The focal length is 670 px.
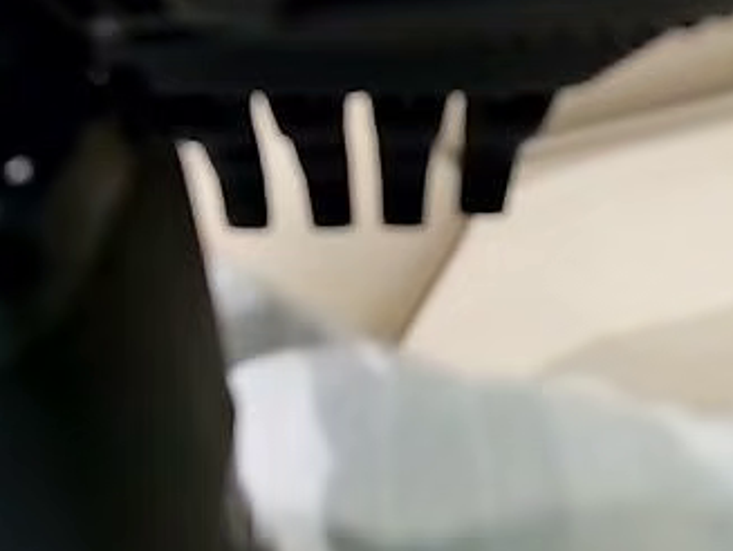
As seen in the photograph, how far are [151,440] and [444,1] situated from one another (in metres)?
0.054

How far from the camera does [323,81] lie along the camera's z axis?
0.245 ft

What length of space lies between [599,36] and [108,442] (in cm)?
6.4

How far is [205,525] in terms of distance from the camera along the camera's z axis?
0.088 metres

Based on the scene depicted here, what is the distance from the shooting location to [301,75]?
2.86 inches

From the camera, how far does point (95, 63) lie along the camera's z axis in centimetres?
6.6

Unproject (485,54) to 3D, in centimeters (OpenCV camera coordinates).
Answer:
(1.3, -2.3, 7.0)

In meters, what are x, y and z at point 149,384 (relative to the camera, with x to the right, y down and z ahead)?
(-0.023, 0.011, 0.073)

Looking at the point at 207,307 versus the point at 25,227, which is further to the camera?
the point at 207,307

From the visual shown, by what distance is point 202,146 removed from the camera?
0.105m

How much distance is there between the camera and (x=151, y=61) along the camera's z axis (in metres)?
0.069

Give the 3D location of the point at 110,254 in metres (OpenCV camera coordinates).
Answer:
(-0.024, -0.002, 0.065)

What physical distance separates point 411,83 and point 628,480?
0.467ft

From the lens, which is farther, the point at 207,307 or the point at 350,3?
the point at 207,307

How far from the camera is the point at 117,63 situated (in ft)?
0.223

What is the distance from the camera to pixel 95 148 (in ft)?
0.205

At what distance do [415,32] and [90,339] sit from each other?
0.042 meters

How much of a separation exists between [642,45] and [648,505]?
143 mm

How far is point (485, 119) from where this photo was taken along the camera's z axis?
0.101 metres

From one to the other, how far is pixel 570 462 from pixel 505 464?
1.9 centimetres
